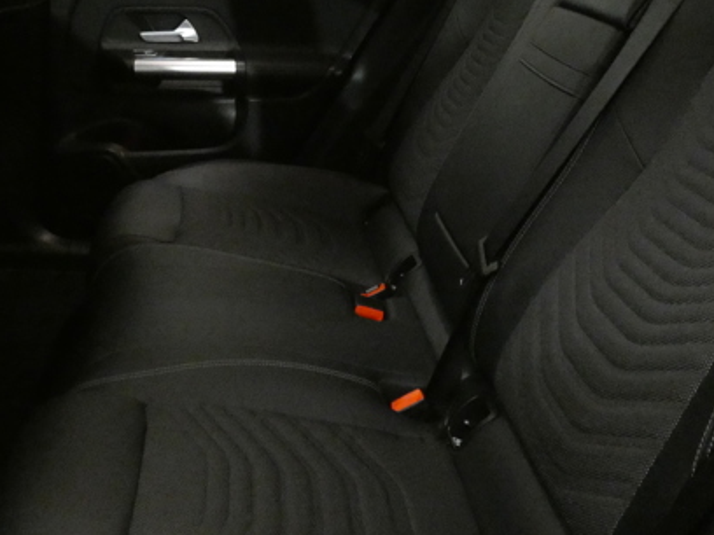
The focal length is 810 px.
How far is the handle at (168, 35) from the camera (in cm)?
169.0
